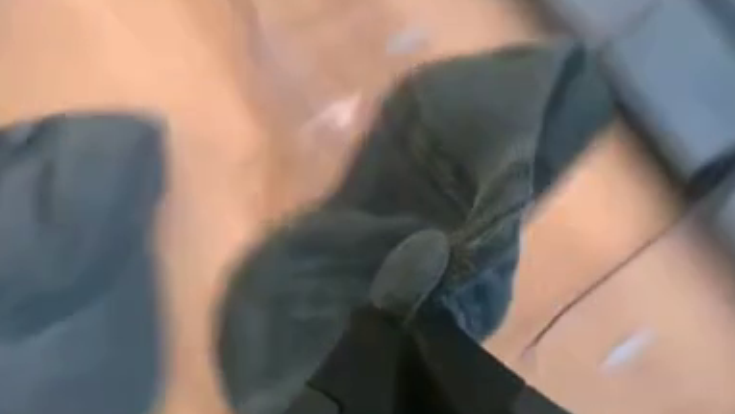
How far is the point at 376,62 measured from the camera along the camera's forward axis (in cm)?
50.3

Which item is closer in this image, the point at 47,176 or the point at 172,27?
the point at 47,176

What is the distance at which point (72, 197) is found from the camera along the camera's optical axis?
13.73 inches

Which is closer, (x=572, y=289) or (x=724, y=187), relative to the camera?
(x=572, y=289)

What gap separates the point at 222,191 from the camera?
0.436 metres

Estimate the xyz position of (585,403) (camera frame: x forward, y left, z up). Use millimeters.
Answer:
(442, -154, -139)

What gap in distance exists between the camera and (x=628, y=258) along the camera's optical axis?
19.39 inches

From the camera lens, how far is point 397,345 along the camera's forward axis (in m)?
0.085

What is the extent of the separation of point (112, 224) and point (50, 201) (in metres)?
0.041

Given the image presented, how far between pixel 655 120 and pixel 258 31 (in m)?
0.343

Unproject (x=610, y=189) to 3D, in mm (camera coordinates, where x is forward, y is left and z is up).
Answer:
(512, -196, 13)

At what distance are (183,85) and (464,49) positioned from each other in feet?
0.754

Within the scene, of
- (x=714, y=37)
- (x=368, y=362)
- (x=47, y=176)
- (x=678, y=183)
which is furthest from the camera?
(x=714, y=37)

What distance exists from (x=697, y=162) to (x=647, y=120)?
56 mm

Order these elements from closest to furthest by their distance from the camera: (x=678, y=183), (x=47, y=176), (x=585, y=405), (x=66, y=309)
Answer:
1. (x=66, y=309)
2. (x=47, y=176)
3. (x=585, y=405)
4. (x=678, y=183)

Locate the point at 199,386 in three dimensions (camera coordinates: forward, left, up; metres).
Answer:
(0.387, 0.106, -0.113)

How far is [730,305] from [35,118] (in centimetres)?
53.9

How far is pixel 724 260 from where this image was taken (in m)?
0.515

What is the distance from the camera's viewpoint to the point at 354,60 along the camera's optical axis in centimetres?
49.9

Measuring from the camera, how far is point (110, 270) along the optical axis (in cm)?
34.8

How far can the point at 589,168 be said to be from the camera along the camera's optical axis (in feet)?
1.687

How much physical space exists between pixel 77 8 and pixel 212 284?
0.757 ft

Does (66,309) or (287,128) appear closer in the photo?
(66,309)
